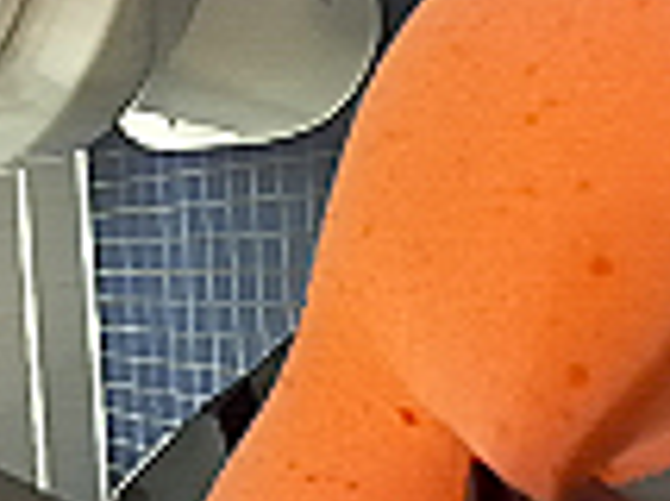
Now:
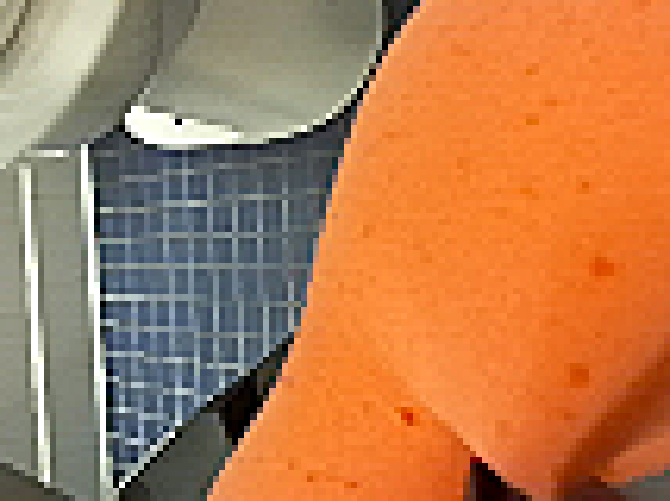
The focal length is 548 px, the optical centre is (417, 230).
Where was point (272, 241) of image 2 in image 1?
[271, 242]
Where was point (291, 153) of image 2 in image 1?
[288, 153]
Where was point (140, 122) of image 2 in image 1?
[134, 124]
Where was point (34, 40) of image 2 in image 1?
[28, 45]
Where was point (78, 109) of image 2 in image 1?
[73, 113]
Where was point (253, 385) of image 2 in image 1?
[251, 385]
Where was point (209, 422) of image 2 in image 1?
[208, 423]
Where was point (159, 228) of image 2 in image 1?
[155, 230]
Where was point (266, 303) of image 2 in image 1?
[264, 305]
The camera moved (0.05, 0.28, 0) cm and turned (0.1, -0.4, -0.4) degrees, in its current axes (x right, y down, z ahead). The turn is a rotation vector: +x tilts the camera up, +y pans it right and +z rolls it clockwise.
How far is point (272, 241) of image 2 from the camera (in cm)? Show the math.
Match in image 1: (271, 242)
Lens distortion: small
With the camera's turn undone = (271, 242) rotated by (-0.1, 0.4, 0.4) degrees = (275, 242)
Shift in x = 275 - 272 = 3 px, too small to triangulate
Depth by eye ≈ 78.8 cm
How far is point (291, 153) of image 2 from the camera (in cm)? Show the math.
Match in image 1: (288, 153)
Lens distortion: small
With the camera's turn undone = (288, 153) rotated by (-0.1, 0.4, 0.4) degrees = (293, 153)
Shift in x = 293 - 291 = 2 px, too small to triangulate
Depth by eye ≈ 76.2 cm
